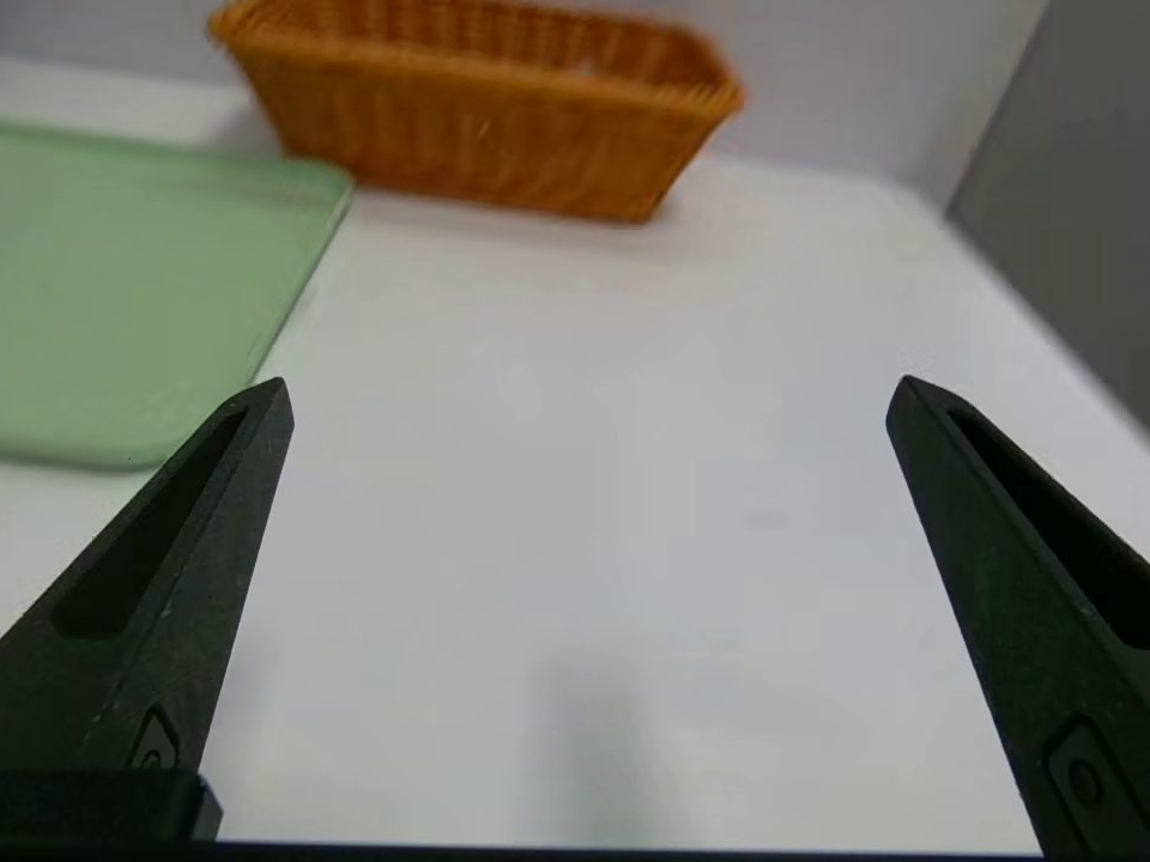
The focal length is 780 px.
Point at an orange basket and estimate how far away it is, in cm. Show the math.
Position in the image: (479, 99)
Edges: (240, 65), (710, 132)
Size in pixels = √((710 - 240)² + (132 - 65)²) = 475 px
Physical size ≈ 24.9 cm
Depth = focal length × physical size / size in pixels = 780 × 24.9 / 475 = 40.9 cm
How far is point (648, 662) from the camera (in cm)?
23.0
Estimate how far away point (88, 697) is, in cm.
6.6
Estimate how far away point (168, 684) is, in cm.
7.7
